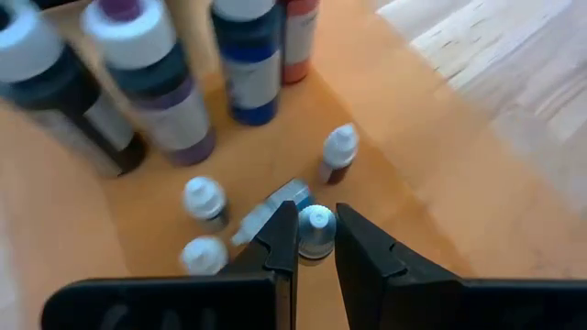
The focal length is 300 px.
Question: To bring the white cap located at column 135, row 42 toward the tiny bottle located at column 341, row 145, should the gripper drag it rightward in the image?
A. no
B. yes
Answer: B

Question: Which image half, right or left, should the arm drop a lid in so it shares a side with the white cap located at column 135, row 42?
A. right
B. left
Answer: B

